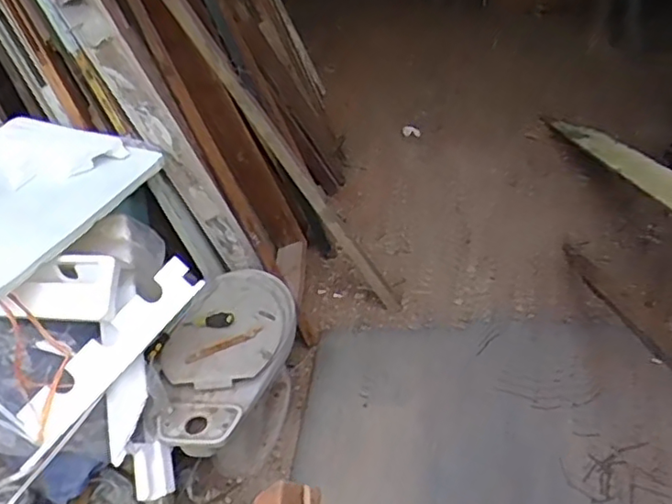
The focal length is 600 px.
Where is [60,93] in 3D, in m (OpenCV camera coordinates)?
(-0.817, -0.468, 1.778)

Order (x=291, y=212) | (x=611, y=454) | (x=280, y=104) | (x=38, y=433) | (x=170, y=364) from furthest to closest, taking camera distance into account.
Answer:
(x=280, y=104) > (x=291, y=212) > (x=611, y=454) > (x=170, y=364) > (x=38, y=433)

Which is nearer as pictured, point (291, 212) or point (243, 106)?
point (243, 106)

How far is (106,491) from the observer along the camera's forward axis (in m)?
1.49

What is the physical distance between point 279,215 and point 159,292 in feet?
3.45

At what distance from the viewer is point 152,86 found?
1.62m

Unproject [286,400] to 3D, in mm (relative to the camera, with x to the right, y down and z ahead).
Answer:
(-159, 479, 1928)

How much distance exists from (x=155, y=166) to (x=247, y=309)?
0.47 meters

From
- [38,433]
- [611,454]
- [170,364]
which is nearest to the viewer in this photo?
[38,433]

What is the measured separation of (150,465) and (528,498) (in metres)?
0.98

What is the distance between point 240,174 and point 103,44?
0.88 meters

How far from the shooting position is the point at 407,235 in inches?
103.65

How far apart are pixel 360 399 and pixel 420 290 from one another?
0.58 metres

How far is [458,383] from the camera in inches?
77.55

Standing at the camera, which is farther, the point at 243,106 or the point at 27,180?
the point at 243,106

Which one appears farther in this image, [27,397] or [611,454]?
[611,454]

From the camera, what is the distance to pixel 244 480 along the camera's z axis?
1709 millimetres

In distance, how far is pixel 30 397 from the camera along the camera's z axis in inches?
53.06

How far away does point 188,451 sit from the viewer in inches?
55.53

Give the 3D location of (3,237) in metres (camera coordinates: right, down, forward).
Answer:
(-0.902, -0.038, 1.628)

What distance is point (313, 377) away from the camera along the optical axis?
2009mm

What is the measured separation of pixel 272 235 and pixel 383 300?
54.0cm

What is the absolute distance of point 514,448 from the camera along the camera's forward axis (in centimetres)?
173.6
